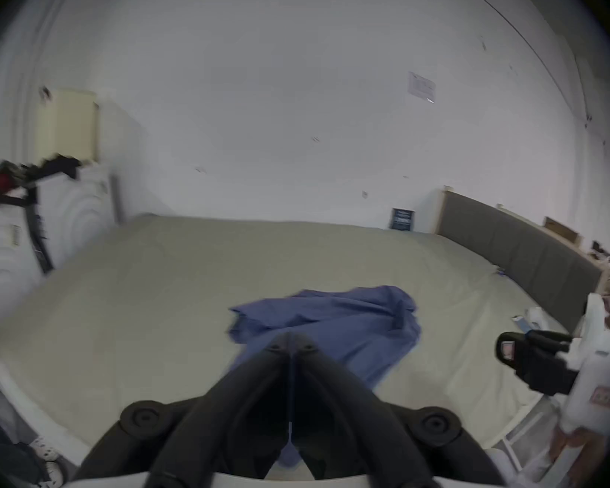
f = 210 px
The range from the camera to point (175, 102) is 0.86m.
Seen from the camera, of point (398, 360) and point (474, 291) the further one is point (474, 291).
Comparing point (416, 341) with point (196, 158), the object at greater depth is point (196, 158).
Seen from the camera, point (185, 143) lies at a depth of 0.98m.
